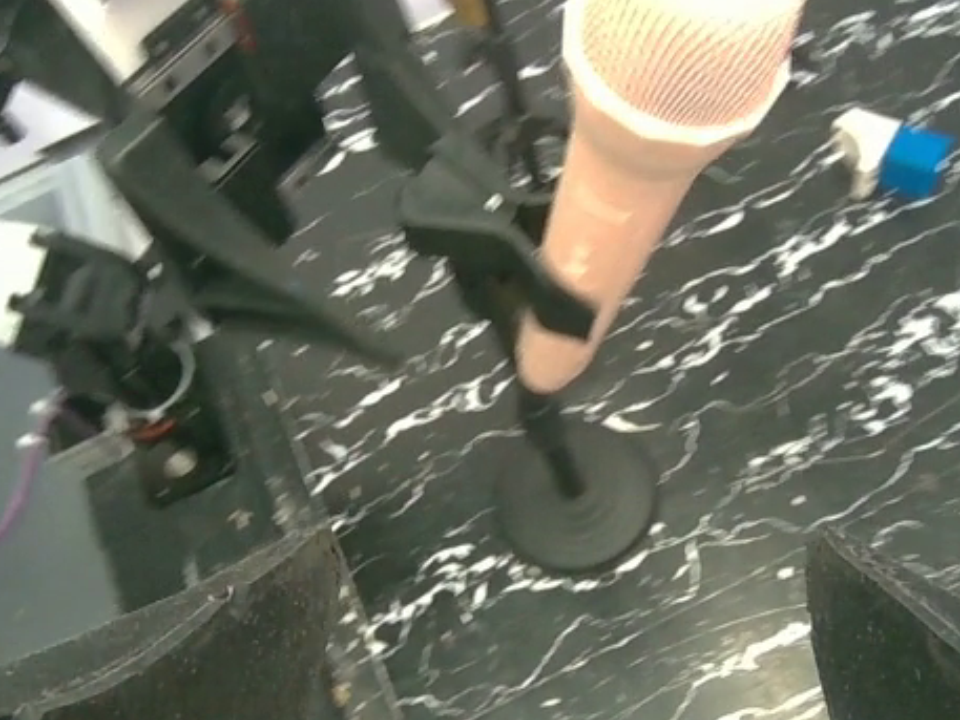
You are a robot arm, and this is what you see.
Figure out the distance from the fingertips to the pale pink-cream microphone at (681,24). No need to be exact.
4 inches.
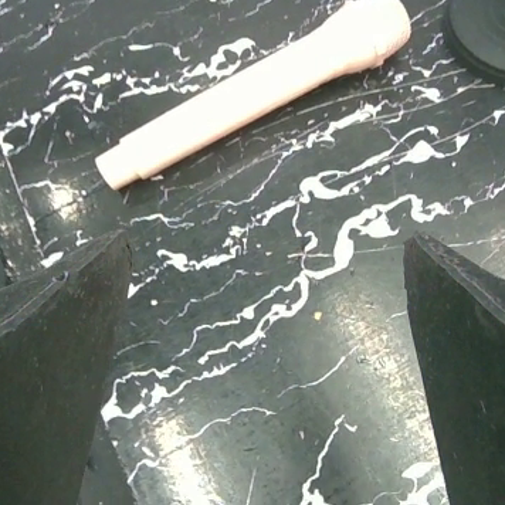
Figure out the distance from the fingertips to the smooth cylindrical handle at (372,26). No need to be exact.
10 inches.
